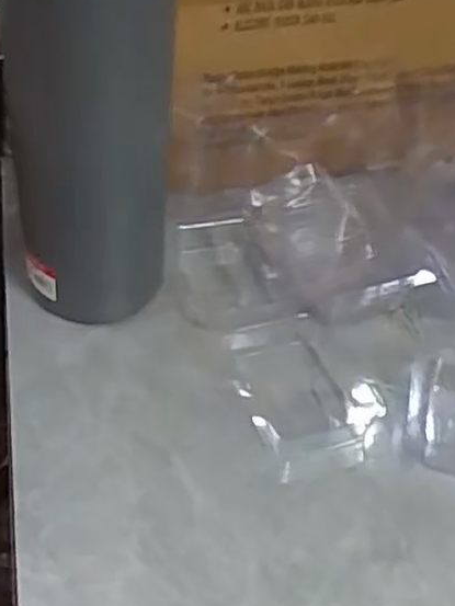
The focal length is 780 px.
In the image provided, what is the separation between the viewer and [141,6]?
1.082 ft

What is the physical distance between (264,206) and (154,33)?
0.556ft

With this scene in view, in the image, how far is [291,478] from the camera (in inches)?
15.78

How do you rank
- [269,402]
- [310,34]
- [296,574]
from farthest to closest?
[310,34] > [269,402] > [296,574]

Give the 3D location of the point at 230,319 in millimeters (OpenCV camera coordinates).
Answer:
(1, 9, 456)

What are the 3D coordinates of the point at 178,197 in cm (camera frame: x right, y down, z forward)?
(-3.6, -7.6, 56.3)

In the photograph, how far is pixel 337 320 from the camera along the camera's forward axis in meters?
0.46

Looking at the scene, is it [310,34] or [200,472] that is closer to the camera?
[200,472]

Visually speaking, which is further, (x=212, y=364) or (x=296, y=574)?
(x=212, y=364)

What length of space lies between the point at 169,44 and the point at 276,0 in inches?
5.59

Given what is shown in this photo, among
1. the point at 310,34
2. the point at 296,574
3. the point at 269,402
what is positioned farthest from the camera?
the point at 310,34

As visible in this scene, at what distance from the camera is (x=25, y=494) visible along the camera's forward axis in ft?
1.22

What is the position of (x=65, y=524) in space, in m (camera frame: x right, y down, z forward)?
(-0.076, 0.103, 0.363)

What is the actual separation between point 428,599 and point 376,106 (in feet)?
1.08

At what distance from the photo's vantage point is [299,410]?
42.9 cm

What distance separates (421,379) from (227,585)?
15.8 cm

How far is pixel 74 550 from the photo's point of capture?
1.160 ft

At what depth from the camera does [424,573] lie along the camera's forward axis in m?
0.36

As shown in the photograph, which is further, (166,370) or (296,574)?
(166,370)

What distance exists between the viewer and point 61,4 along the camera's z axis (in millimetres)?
338

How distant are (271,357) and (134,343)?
3.10 inches

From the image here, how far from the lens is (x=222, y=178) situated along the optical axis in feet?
1.85

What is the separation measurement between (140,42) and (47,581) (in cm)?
24.7
